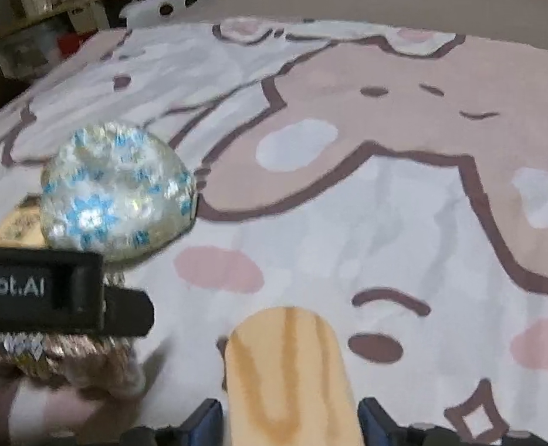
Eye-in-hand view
Tell me how far into the scene point column 79, row 389 sits, measured from the camera. Report lengths in cm.
17.1 cm
What's the distance from my viewpoint to point column 465, row 379 (cm)?
15.5 cm
What's the z-distance of point column 85, row 404 from the camera (cm)?
16.5 cm
How much distance separates the camera from point column 41, row 411 (cm)?
16.3 cm
